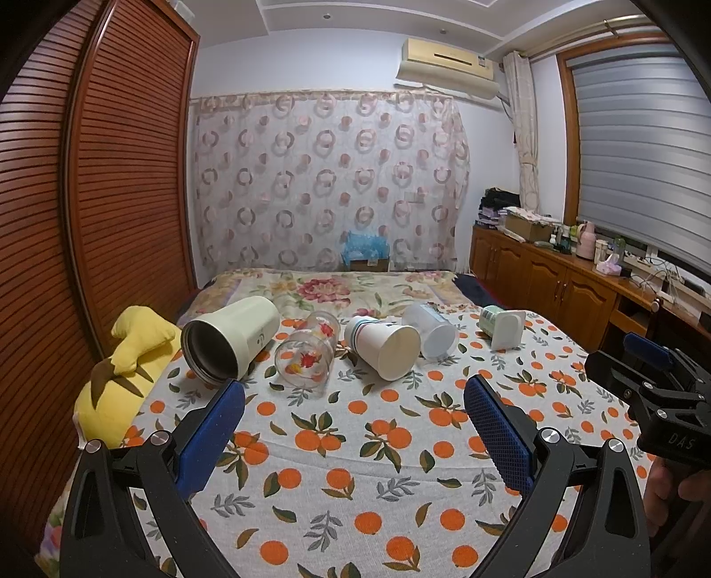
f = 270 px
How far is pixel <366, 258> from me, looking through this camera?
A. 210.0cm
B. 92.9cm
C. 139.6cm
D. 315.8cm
A.
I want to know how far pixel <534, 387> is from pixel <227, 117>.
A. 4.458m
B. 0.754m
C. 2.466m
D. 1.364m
C.
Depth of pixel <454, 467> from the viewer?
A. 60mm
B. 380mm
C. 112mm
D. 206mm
D.
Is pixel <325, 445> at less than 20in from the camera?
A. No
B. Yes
B.
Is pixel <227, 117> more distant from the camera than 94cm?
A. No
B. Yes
B.
